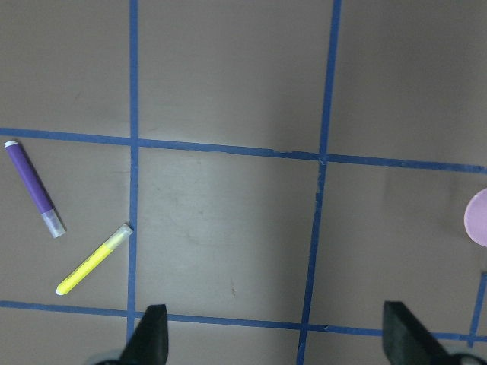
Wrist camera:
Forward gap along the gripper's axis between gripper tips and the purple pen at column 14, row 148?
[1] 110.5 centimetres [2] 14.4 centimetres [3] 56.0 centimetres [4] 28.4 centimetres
4
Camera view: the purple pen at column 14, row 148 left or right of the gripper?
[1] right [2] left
2
